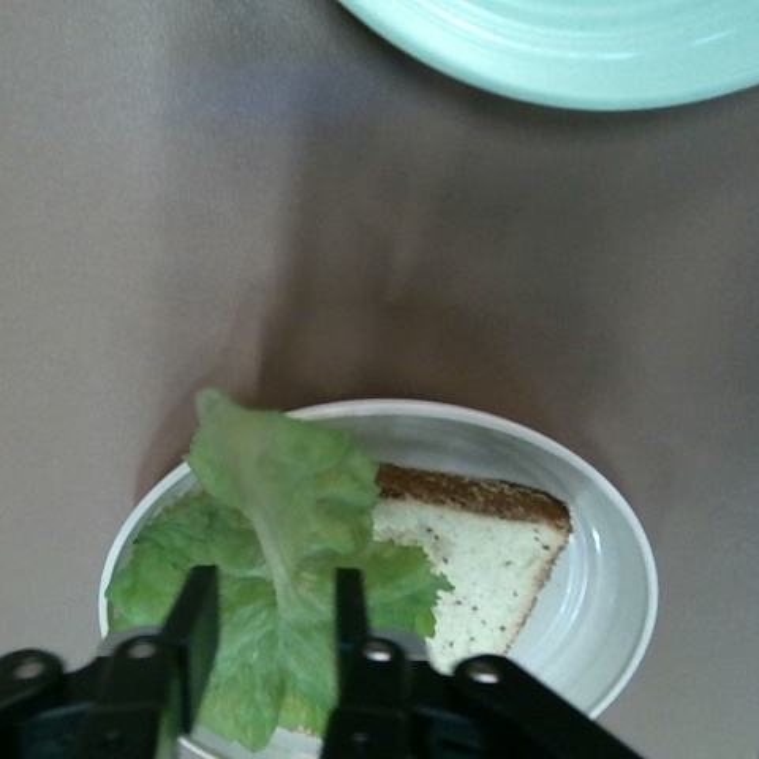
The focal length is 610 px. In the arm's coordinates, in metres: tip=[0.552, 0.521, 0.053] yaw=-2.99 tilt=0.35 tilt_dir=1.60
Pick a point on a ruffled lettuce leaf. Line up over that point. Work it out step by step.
Ruffled lettuce leaf: at (279, 503)
Going straight down, the gripper lands at: (279, 605)
Offset right in the picture ≈ 0.000 m
Offset up in the picture ≈ 0.027 m
Picture right, in the arm's axes = (cos(yaw), sin(yaw)) = (cos(-2.99), sin(-2.99)) = (-0.989, -0.151)
Picture up, in the arm's axes = (-sin(yaw), cos(yaw)) = (0.151, -0.989)
Move = offset right · picture right + offset up · picture up = 0.000 · (-0.989, -0.151) + 0.027 · (0.151, -0.989) = (0.004, -0.027) m
Goal = tip + move = (0.552, 0.521) + (0.004, -0.027) = (0.556, 0.494) m
Length of the move = √(0.004² + (-0.027)²) = 0.027 m
Lined up already (within 0.02 m)? 0.027 ≥ 0.02, so no
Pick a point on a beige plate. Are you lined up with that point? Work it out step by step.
Beige plate: at (604, 589)
Going straight down, the gripper lands at: (279, 605)
Offset right in the picture ≈ 0.113 m
Offset up in the picture ≈ -0.041 m (as if seen from straight overhead; perspective puts the point's pixel above the landing spot)
Picture right, in the arm's axes = (cos(yaw), sin(yaw)) = (cos(-2.99), sin(-2.99)) = (-0.989, -0.151)
Picture up, in the arm's axes = (-sin(yaw), cos(yaw)) = (0.151, -0.989)
Move = offset right · picture right + offset up · picture up = 0.113 · (-0.989, -0.151) + (-0.041) · (0.151, -0.989) = (-0.118, 0.023) m
Goal = tip + move = (0.552, 0.521) + (-0.118, 0.023) = (0.434, 0.544) m
Length of the move = √((-0.118)² + 0.023²) = 0.120 m
Lined up (within 0.02 m)? 0.120 ≥ 0.02, so no
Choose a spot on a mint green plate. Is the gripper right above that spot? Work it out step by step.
Mint green plate: at (600, 48)
Going straight down, the gripper lands at: (279, 605)
Offset right in the picture ≈ 0.075 m
Offset up in the picture ≈ 0.133 m
Picture right, in the arm's axes = (cos(yaw), sin(yaw)) = (cos(-2.99), sin(-2.99)) = (-0.989, -0.151)
Picture up, in the arm's axes = (-sin(yaw), cos(yaw)) = (0.151, -0.989)
Move = offset right · picture right + offset up · picture up = 0.075 · (-0.989, -0.151) + 0.133 · (0.151, -0.989) = (-0.054, -0.143) m
Goal = tip + move = (0.552, 0.521) + (-0.054, -0.143) = (0.498, 0.378) m
Length of the move = √((-0.054)² + (-0.143)²) = 0.153 m
Lined up (within 0.02 m)? 0.153 ≥ 0.02, so no
